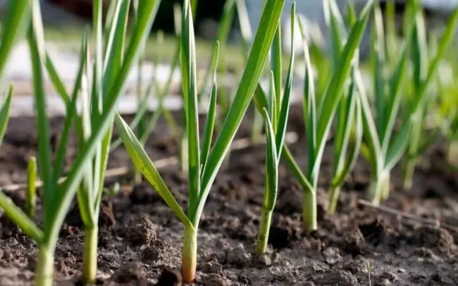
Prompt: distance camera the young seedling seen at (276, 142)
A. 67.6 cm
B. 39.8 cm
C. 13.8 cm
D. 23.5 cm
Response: A.

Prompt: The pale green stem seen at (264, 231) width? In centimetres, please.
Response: 0.8 cm

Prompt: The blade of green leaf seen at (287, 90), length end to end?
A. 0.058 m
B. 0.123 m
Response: B.

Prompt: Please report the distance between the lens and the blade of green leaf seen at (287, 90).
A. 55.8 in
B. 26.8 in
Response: B.

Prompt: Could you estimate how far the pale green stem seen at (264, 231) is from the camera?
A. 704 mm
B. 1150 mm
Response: A.

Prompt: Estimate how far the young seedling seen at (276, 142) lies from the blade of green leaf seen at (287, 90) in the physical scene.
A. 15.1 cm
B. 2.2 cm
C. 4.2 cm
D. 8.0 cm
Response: C.

